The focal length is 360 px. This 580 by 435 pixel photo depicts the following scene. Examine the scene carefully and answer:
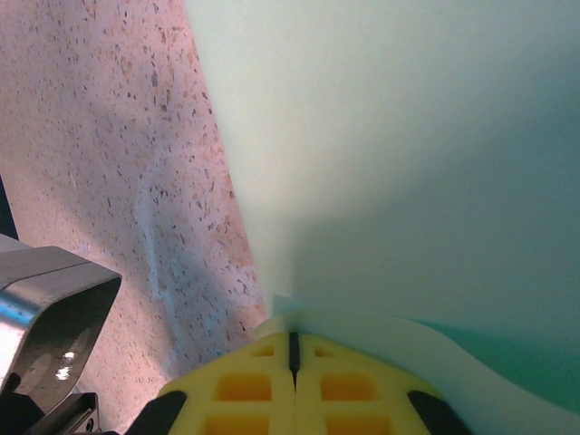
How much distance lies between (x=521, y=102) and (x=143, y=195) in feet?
0.436

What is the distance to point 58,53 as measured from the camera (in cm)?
17.6

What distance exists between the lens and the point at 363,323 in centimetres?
7.5

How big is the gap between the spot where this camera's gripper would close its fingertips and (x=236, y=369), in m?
0.026

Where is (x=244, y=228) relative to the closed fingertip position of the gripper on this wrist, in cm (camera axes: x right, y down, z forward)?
(-1.5, -3.2, 0.7)

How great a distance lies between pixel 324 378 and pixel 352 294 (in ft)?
0.058

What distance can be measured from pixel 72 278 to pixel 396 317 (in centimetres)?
7.8

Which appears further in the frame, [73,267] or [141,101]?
[141,101]

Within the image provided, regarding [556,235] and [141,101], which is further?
[141,101]

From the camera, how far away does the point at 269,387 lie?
68 millimetres

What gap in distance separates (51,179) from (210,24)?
231 mm

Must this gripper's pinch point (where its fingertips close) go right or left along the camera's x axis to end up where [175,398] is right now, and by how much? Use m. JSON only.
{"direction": "left", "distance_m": 0.021}

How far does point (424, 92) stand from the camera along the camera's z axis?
0.178ft

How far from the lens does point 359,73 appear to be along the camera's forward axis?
0.062 metres

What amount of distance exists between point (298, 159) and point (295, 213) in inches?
0.49

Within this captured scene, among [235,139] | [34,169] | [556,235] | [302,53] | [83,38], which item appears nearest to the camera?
[556,235]

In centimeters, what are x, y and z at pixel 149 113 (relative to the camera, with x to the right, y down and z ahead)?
(-4.9, -3.7, 12.3)

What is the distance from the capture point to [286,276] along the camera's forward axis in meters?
0.090

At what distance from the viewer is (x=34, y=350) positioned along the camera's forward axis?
77mm

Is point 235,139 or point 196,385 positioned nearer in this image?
point 196,385

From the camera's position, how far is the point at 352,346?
0.262 feet

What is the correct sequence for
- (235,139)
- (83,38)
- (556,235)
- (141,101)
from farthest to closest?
1. (83,38)
2. (141,101)
3. (235,139)
4. (556,235)

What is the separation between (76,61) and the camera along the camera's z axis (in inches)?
6.31

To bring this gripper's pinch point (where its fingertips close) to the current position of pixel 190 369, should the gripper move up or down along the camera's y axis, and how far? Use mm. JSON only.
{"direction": "down", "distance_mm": 31}

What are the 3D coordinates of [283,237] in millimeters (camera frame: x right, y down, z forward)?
(-2, 4, 87)

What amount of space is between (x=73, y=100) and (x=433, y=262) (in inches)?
7.47

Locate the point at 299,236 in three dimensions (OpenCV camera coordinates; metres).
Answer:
(0.002, 0.004, 0.083)
